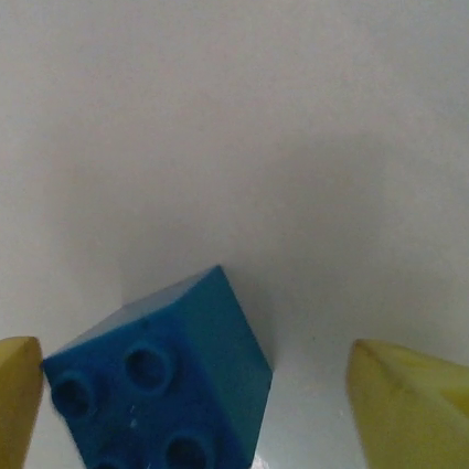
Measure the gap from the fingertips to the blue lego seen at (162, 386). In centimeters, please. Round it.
The blue lego seen at (162, 386) is 2 cm away.
